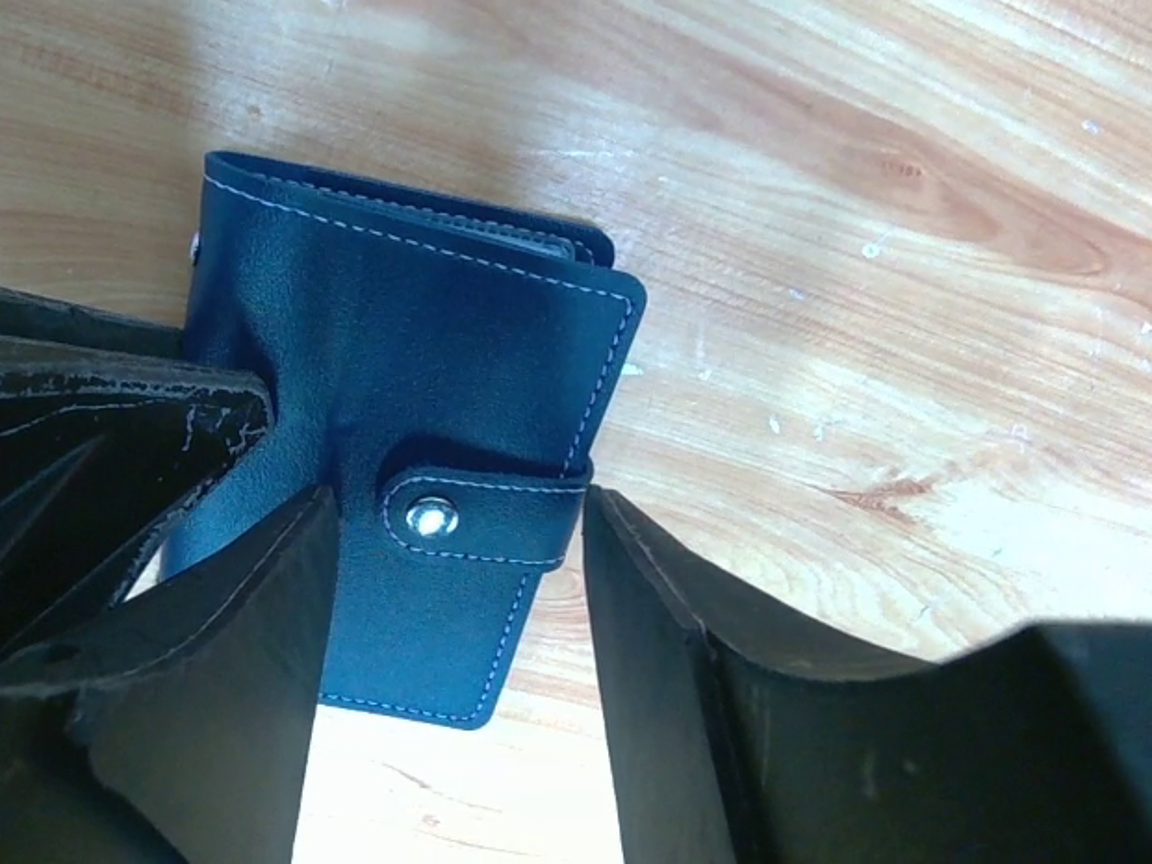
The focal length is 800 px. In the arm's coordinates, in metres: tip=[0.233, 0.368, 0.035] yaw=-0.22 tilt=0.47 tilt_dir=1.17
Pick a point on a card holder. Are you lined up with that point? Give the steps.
Card holder: at (427, 316)
Where the gripper would land: (429, 511)
Gap right in the picture ≈ 0.001 m
Gap up in the picture ≈ 0.037 m
Picture right, in the arm's axes = (cos(yaw), sin(yaw)) = (cos(-0.22), sin(-0.22)) = (0.976, -0.218)
Picture up, in the arm's axes = (-sin(yaw), cos(yaw)) = (0.218, 0.976)
Move = gap right × picture right + gap up × picture up = 0.001 × (0.976, -0.218) + 0.037 × (0.218, 0.976) = (0.009, 0.036) m
Target = tip + move = (0.233, 0.368) + (0.009, 0.036) = (0.242, 0.404) m
Distance to move = √(0.009² + 0.036²) = 0.037 m
Lined up (within 0.02 m)? 0.037 ≥ 0.02, so no
